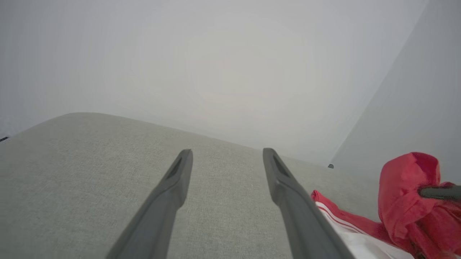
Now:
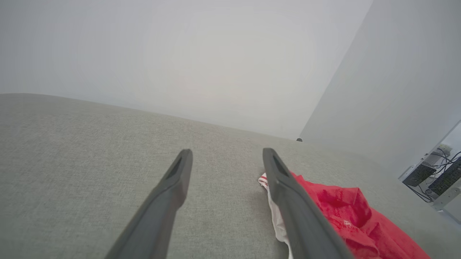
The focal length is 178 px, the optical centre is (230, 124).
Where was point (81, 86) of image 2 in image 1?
[136, 106]
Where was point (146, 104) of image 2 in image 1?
[188, 124]
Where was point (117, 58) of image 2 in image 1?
[169, 84]
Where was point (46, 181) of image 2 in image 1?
[129, 195]
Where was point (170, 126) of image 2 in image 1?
[216, 149]
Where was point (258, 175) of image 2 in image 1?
hidden
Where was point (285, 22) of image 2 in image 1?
[322, 54]
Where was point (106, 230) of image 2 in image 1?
[181, 243]
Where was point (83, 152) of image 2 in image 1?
[153, 171]
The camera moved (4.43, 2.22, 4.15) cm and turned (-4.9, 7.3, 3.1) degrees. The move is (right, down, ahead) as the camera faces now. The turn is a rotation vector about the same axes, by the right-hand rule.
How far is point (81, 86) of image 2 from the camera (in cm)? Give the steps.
In image 1: (136, 106)
Lens distortion: too large to triangulate
Depth by eye ~ 53.7 cm
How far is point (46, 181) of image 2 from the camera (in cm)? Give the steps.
In image 1: (129, 195)
Lens distortion: too large to triangulate
Depth by eye ~ 19.2 cm
